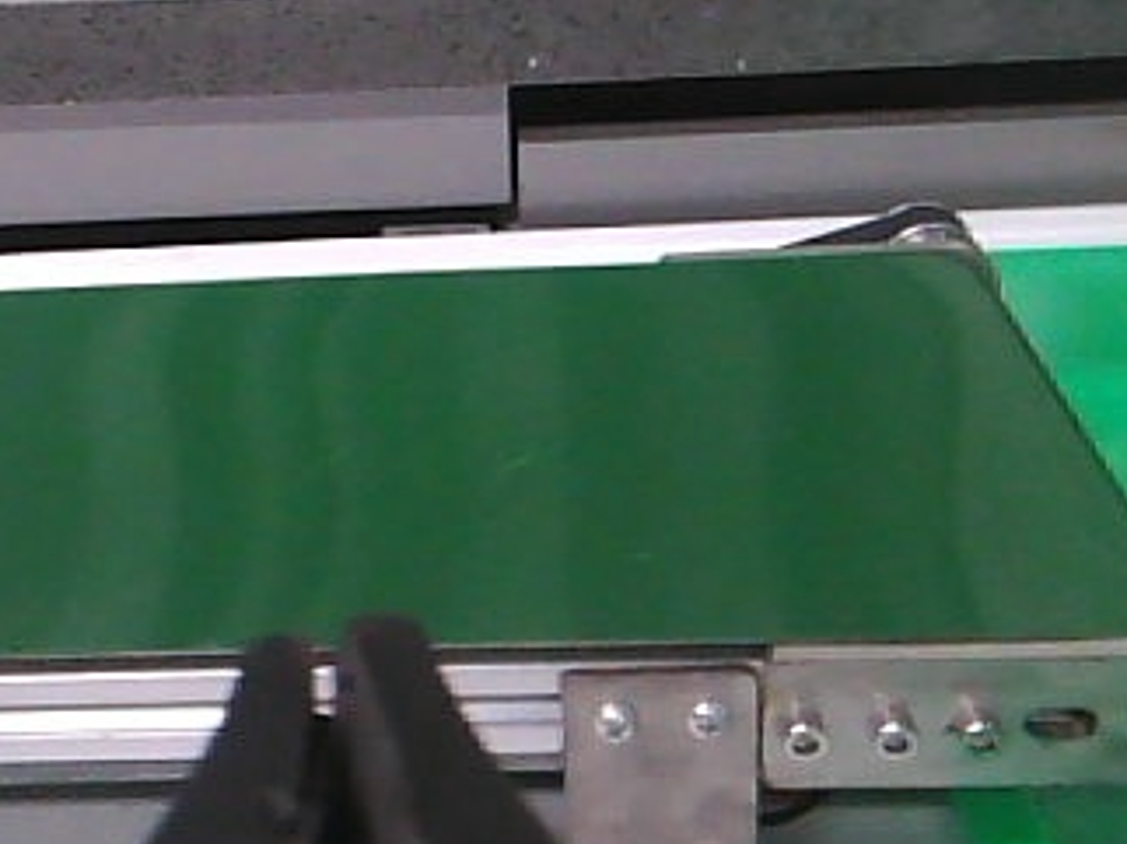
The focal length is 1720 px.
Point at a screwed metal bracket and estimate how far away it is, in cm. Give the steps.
Position in the image: (659, 740)
Edges: (568, 819), (757, 819)
Apparent size = 757 − 568 = 189 px
Real size ≈ 3.3 cm
Depth = focal length × real size / apparent size = 1720 × 3.3 / 189 = 30.0 cm
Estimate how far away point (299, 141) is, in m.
0.61
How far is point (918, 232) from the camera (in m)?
0.43
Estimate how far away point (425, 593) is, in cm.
31.5
